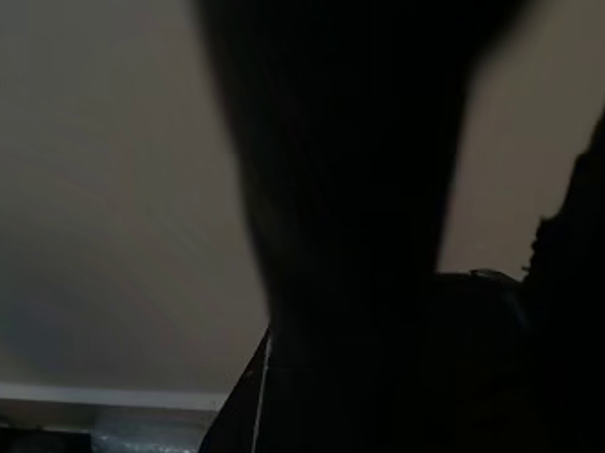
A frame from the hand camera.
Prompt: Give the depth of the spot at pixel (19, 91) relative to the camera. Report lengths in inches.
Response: 15.2 in

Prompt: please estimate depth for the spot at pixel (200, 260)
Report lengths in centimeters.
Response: 50.0 cm

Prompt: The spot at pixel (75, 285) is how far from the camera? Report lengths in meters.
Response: 0.554 m

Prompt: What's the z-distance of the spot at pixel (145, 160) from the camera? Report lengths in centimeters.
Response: 42.0 cm

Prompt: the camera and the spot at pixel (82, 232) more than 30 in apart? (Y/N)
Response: N

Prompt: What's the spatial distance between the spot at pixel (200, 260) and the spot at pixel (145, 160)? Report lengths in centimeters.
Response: 10.2 cm

